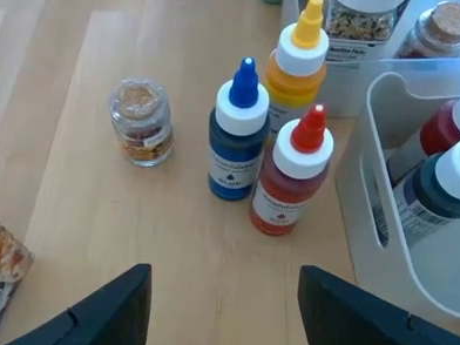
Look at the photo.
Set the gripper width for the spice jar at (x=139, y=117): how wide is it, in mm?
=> 39
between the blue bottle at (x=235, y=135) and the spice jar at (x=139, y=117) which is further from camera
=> spice jar
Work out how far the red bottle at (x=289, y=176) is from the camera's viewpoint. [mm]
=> 193
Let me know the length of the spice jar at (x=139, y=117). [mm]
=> 62
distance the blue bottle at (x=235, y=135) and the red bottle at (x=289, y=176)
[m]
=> 0.04
